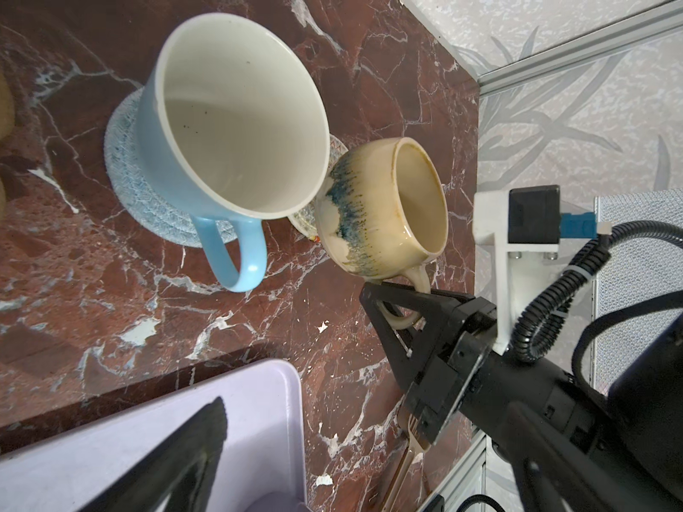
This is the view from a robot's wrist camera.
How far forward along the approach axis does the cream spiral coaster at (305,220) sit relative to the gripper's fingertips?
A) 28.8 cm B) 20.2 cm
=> B
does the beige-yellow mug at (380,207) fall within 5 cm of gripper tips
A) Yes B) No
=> B
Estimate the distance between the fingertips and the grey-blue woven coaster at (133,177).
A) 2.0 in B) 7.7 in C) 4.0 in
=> B
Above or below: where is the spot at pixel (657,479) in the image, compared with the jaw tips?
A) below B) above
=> A
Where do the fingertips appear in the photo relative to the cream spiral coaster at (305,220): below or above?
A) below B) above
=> A
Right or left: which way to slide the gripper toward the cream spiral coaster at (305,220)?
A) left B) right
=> A
